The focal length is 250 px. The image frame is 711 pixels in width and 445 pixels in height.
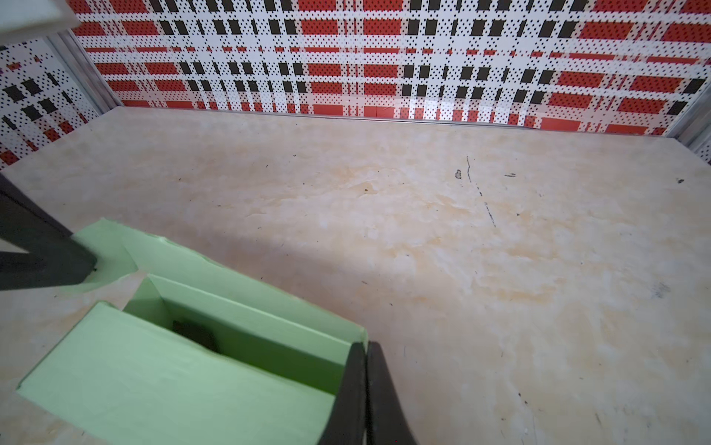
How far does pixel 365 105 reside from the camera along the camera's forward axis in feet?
1.79

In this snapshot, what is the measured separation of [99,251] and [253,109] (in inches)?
20.92

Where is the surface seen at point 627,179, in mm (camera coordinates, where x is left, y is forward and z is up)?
(-385, 359, 50)

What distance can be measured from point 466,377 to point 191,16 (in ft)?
2.23

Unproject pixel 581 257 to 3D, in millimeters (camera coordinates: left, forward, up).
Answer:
(-240, 271, -42)

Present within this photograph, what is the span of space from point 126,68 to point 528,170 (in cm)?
82.2

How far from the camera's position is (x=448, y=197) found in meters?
0.34

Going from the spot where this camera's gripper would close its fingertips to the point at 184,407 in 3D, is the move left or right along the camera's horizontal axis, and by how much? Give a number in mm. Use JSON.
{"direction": "left", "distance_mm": 71}

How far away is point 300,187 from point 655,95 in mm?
624

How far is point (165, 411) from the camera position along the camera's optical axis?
0.10m

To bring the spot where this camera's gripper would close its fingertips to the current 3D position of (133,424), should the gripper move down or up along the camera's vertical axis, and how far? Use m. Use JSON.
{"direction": "down", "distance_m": 0.027}

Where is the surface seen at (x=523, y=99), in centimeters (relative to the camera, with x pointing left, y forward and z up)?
(-31.6, 48.5, 21.4)

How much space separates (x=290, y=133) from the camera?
0.47 meters

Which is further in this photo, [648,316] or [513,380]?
[648,316]

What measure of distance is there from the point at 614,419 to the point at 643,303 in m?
0.12

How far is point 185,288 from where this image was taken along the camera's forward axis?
139 millimetres

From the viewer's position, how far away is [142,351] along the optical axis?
115 millimetres

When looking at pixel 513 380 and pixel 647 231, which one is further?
pixel 647 231

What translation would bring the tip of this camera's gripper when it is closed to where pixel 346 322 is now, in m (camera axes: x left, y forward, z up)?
(0.004, 0.003, 0.012)

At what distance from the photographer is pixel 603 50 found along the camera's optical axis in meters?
0.41

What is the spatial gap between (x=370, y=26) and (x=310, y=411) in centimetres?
52.6

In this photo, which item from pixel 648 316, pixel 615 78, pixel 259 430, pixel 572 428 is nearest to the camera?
pixel 259 430

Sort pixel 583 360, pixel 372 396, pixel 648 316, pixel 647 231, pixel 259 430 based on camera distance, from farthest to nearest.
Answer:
pixel 647 231 > pixel 648 316 > pixel 583 360 > pixel 259 430 > pixel 372 396

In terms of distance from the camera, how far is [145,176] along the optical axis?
387 millimetres

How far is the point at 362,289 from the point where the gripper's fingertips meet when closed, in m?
0.16

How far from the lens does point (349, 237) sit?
0.30 meters

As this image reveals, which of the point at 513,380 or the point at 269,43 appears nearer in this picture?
the point at 513,380
